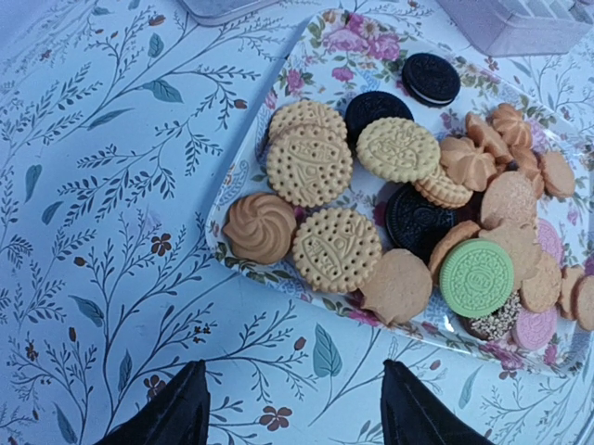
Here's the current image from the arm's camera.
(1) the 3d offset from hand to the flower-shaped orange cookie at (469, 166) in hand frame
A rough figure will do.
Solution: 101mm to the right, then 44mm up, then 100mm forward
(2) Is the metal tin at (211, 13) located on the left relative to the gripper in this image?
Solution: yes
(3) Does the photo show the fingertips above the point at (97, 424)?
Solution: yes
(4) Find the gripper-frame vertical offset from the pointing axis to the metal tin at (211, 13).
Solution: 148mm up
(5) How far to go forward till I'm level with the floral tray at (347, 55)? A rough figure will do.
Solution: 186mm
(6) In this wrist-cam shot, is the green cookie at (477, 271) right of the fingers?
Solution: yes
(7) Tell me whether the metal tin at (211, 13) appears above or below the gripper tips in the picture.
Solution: above
